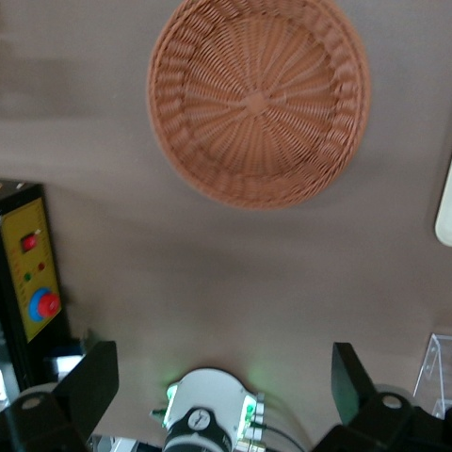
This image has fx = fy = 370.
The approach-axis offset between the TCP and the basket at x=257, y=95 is 39.0cm.
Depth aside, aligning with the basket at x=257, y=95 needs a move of 1.8cm right and 18.3cm up.
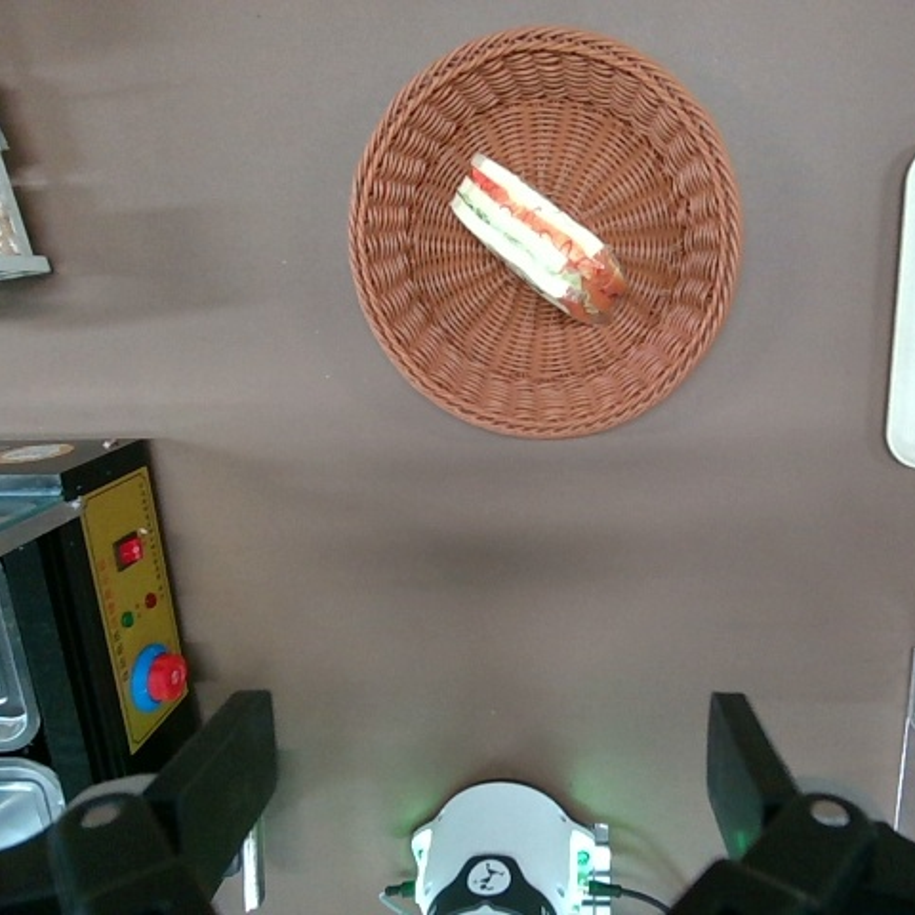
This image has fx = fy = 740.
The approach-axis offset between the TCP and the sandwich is 36.8cm.
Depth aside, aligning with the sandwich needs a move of 0.7cm right and 15.0cm up.
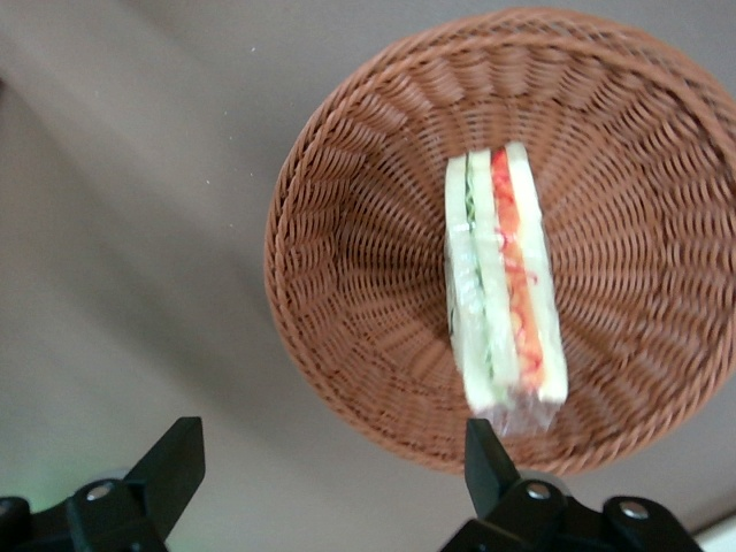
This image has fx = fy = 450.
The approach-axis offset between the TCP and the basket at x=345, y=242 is 17.2cm.
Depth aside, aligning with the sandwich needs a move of 8.1cm right and 3.6cm up.
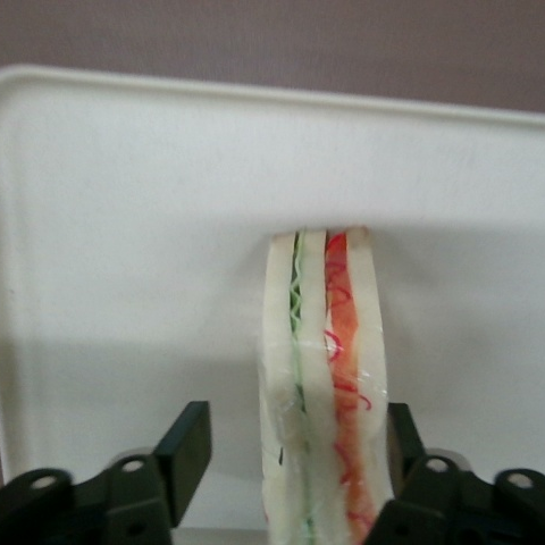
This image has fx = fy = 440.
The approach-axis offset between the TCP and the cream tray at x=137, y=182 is 6.0cm.
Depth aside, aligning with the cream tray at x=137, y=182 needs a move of 8.0cm left and 8.9cm up.
